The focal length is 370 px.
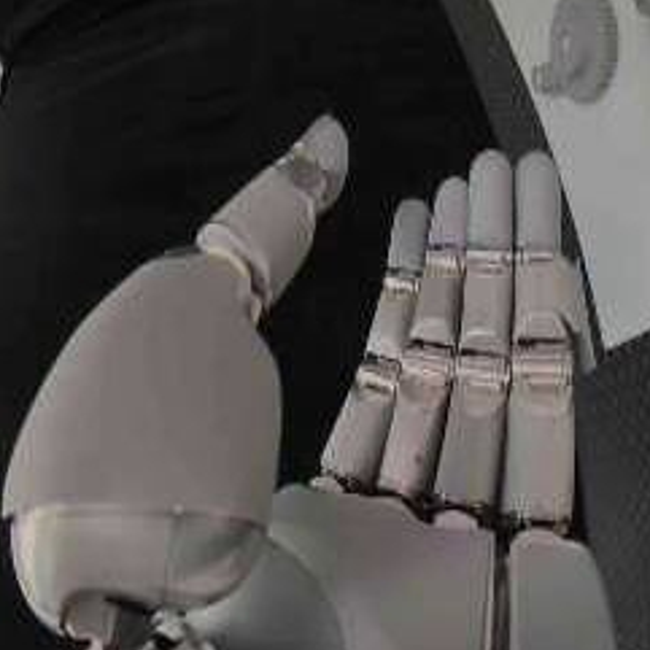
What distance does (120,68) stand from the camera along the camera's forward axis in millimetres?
957

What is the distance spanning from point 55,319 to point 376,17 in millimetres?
1011

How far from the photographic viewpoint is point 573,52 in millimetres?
170

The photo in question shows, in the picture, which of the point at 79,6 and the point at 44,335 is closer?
the point at 44,335

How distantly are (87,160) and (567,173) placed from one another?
1138mm

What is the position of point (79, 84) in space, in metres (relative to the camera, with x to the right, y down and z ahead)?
(-0.886, -0.679, 1.013)

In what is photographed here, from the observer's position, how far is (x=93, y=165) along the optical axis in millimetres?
875

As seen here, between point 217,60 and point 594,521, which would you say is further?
point 217,60

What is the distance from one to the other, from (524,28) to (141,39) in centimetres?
120.8

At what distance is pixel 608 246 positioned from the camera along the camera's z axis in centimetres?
19.3

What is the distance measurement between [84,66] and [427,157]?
1.265 m

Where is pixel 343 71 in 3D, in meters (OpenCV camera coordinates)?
(0.047, -0.448, 0.731)

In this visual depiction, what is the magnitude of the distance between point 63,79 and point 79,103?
250mm

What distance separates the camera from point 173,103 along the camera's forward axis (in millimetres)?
840

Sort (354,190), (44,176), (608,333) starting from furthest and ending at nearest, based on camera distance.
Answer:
(44,176), (354,190), (608,333)

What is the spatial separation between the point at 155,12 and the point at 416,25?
904 mm

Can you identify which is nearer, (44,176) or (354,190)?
(354,190)

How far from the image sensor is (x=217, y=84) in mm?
814

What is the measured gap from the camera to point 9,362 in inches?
31.53

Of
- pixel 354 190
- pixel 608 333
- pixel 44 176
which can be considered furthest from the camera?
pixel 44 176

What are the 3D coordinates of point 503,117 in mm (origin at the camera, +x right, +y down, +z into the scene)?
(174, -155, 305)

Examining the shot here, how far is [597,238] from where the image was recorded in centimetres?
20.3

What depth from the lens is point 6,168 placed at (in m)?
1.043
